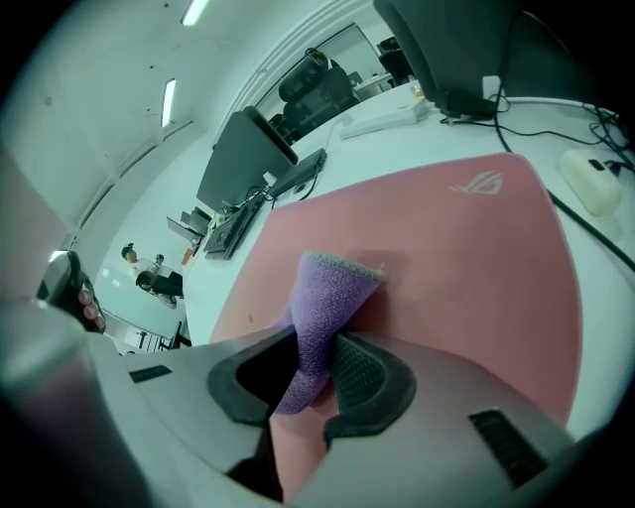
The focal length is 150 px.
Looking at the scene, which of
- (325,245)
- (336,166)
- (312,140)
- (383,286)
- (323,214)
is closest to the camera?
(383,286)

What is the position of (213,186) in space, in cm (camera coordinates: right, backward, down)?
(-50.8, -62.6, -32.5)

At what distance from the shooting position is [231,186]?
0.59m

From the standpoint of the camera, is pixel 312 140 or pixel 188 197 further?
pixel 188 197

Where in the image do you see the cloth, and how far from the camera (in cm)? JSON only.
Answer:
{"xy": [333, 289], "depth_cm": 8.5}

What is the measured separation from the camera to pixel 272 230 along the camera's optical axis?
0.29 metres

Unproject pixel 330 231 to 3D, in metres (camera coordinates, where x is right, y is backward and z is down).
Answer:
(0.019, -0.186, -0.025)

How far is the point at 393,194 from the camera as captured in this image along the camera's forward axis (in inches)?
6.01

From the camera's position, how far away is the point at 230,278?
32.9 cm

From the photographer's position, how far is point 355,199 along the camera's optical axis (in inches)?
7.40

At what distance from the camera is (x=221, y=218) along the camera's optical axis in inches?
27.77

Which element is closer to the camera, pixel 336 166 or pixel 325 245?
pixel 325 245

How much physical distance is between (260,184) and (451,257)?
605 millimetres

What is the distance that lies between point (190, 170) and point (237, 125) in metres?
4.28

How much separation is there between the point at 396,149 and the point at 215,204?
0.98 m

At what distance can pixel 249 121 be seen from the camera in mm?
307

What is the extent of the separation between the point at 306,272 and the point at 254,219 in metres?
0.41

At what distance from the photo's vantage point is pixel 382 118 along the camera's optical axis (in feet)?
0.78
